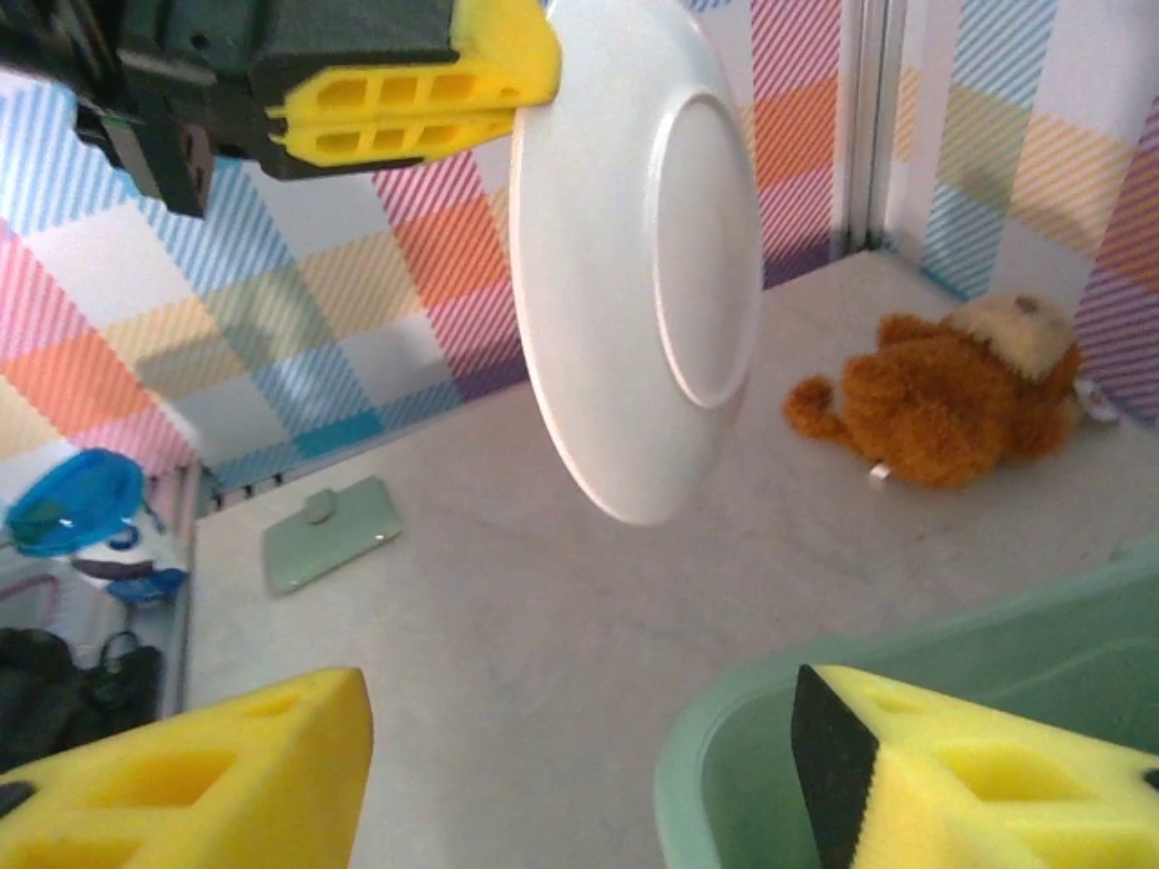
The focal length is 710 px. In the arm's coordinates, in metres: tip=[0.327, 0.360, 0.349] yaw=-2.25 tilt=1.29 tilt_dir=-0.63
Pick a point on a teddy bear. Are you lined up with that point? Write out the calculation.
Teddy bear: pixel (942, 390)
Going straight down, the gripper lands: below the picture
Gap right in the picture ≈ 0.201 m
Gap up in the picture ≈ 0.314 m
Picture right, in the arm's axes = (cos(yaw), sin(yaw)) = (cos(-2.25), sin(-2.25)) = (-0.628, -0.778)
Picture up, in the arm's axes = (-sin(yaw), cos(yaw)) = (0.778, -0.628)
Move = gap right · picture right + gap up · picture up = 0.201 · (-0.628, -0.778) + 0.314 · (0.778, -0.628) = (0.118, -0.354) m
New position = tip + move = (0.327, 0.360) + (0.118, -0.354) = (0.445, 0.006) m
Distance to move = √(0.118² + (-0.354)²) = 0.373 m
Lined up (within 0.02 m)? 0.373 ≥ 0.02, so no
